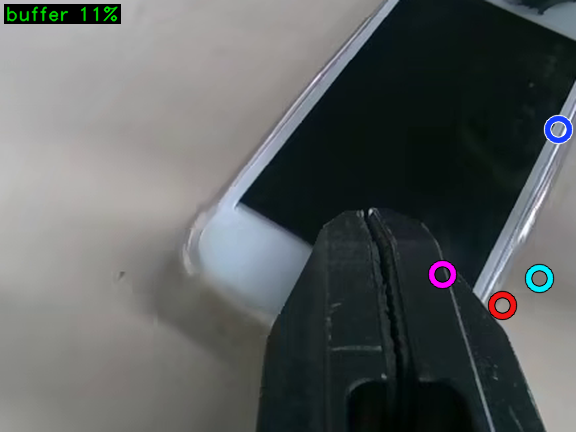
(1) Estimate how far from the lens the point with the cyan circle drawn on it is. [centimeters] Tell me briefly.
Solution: 10.7 centimeters from the camera.
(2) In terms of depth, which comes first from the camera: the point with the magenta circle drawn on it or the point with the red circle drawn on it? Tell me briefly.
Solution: The point with the magenta circle drawn on it is closer.
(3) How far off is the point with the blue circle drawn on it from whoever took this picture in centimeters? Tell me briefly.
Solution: Its depth is about 12.4 centimeters.
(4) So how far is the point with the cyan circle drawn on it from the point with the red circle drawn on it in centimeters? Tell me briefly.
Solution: Somewhere around 1.2 centimeters.
